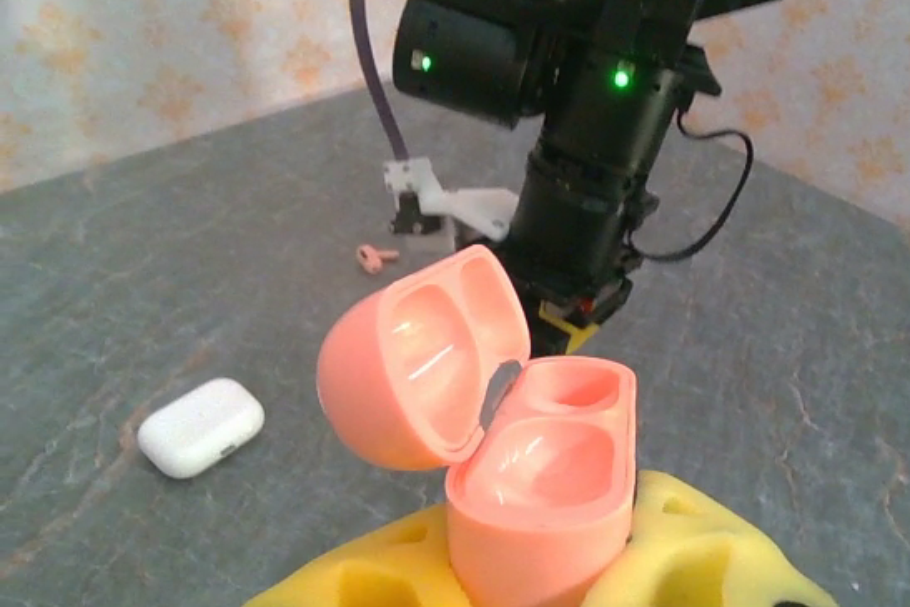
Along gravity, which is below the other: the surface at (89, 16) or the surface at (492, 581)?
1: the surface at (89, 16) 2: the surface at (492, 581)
1
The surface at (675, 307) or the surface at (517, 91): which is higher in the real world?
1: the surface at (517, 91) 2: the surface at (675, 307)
1
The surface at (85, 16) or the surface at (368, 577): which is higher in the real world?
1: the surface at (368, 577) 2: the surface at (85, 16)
1
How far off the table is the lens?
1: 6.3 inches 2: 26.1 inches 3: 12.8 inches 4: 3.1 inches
3
